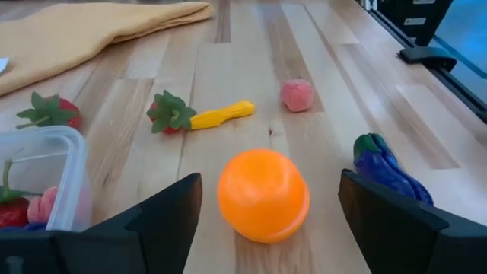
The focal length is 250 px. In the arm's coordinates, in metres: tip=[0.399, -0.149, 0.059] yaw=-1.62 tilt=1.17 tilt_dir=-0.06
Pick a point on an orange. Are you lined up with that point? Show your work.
Orange: at (262, 187)
Going straight down, the gripper lands at: (265, 212)
Error right in the image ≈ -0.001 m
Error up in the image ≈ 0.010 m
Image right, in the arm's axes = (cos(yaw), sin(yaw)) = (cos(-1.62), sin(-1.62)) = (-0.049, -0.999)
Image up, in the arm's axes = (-sin(yaw), cos(yaw)) = (0.999, -0.049)
Move = error right * image right + error up * image up = -0.001 * (-0.049, -0.999) + 0.010 * (0.999, -0.049) = (0.010, 0.001) m
New position = tip + move = (0.399, -0.149) + (0.010, 0.001) = (0.409, -0.148) m
Length of the move = sqrt(0.010^2 + 0.001^2) = 0.010 m
Lined up (within 0.02 m)? 0.010 < 0.02, so yes
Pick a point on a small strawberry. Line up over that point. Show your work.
Small strawberry: at (55, 111)
Going straight down, the gripper lands at: (265, 212)
Error right in the image ≈ -0.171 m
Error up in the image ≈ 0.099 m
Image right, in the arm's axes = (cos(yaw), sin(yaw)) = (cos(-1.62), sin(-1.62)) = (-0.049, -0.999)
Image up, in the arm's axes = (-sin(yaw), cos(yaw)) = (0.999, -0.049)
Move = error right * image right + error up * image up = -0.171 * (-0.049, -0.999) + 0.099 * (0.999, -0.049) = (0.107, 0.166) m
New position = tip + move = (0.399, -0.149) + (0.107, 0.166) = (0.506, 0.017) m
Length of the move = sqrt(0.107^2 + 0.166^2) = 0.197 m
Lined up before the move (within 0.02 m)? 0.197 >= 0.02, so no
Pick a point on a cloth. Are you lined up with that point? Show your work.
Cloth: at (55, 39)
Going straight down, the gripper lands at: (265, 212)
Error right in the image ≈ -0.266 m
Error up in the image ≈ 0.263 m
Image right, in the arm's axes = (cos(yaw), sin(yaw)) = (cos(-1.62), sin(-1.62)) = (-0.049, -0.999)
Image up, in the arm's axes = (-sin(yaw), cos(yaw)) = (0.999, -0.049)
Move = error right * image right + error up * image up = -0.266 * (-0.049, -0.999) + 0.263 * (0.999, -0.049) = (0.276, 0.253) m
New position = tip + move = (0.399, -0.149) + (0.276, 0.253) = (0.675, 0.104) m
Length of the move = sqrt(0.276^2 + 0.253^2) = 0.374 m
Lined up (within 0.02 m)? 0.374 >= 0.02, so no
